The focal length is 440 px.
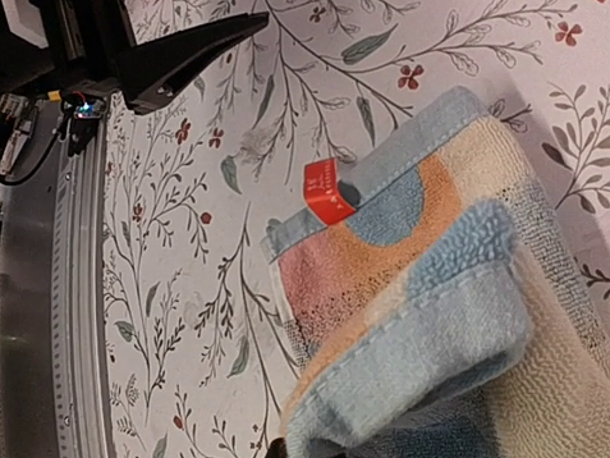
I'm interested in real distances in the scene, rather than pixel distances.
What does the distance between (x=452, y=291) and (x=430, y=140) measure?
86 millimetres

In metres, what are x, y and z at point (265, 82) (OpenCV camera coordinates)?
(-0.024, -0.090, 0.259)

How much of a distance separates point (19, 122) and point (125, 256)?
2.327ft

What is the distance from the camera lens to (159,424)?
0.266 meters

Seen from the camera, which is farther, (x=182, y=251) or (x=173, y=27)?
(x=173, y=27)

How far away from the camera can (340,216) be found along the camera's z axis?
0.182 m

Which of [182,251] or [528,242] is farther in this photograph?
[182,251]

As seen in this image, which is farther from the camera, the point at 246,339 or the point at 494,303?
the point at 246,339

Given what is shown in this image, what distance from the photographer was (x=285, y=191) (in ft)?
0.748

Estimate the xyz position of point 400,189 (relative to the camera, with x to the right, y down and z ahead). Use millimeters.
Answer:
(37, -15, 164)

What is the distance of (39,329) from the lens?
0.462 metres

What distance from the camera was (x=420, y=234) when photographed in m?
0.158

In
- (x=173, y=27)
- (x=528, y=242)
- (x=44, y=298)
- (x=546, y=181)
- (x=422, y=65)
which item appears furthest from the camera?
(x=44, y=298)

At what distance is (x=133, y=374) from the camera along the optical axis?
295 millimetres

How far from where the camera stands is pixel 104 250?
364mm

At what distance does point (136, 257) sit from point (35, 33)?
0.657ft

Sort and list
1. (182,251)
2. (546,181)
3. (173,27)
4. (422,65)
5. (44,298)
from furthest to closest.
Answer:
1. (44,298)
2. (173,27)
3. (182,251)
4. (422,65)
5. (546,181)

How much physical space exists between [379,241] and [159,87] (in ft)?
0.406

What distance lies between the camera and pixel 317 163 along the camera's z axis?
202 millimetres

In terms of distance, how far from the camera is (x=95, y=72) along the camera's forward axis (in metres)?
0.182

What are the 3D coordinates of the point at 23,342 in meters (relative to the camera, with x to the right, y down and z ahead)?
(-0.393, 0.158, 0.508)

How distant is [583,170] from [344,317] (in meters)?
0.110

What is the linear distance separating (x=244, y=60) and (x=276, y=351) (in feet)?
0.619
